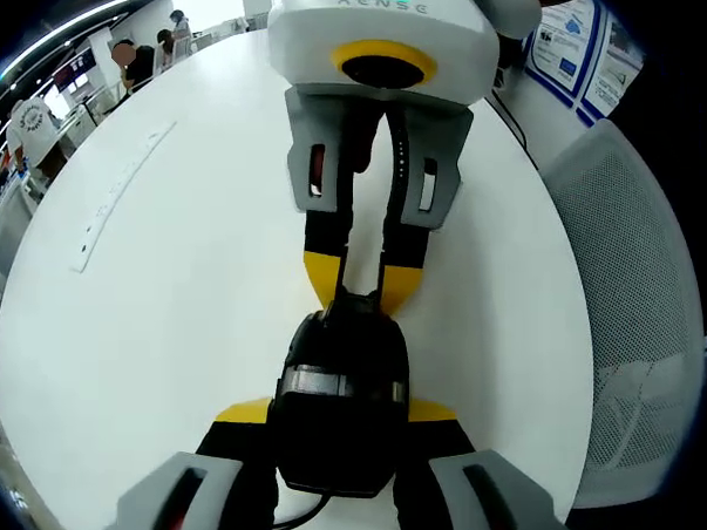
Input: Give the depth of pixel (x=534, y=369) relative to the camera. In m, please.
Output: 0.147m
Input: Need the closer of pixel (x=280, y=256) and pixel (x=230, y=373) to the camera.
Output: Pixel (x=230, y=373)
Input: Pixel (x=347, y=280) is how far from the camera? In m, please.
Output: 0.179m
Input: pixel (x=517, y=423) or pixel (x=537, y=327) nearer to camera
Output: Pixel (x=517, y=423)
Input: Give me the direct distance from pixel (x=230, y=373) to pixel (x=347, y=280). In m, please.
Output: 0.108m
Input: Estimate the camera's range to pixel (x=277, y=292). In m, please.
Output: 0.174m
Input: Between pixel (x=534, y=369) and pixel (x=277, y=292), how far is it? In m, please.
Output: 0.213m
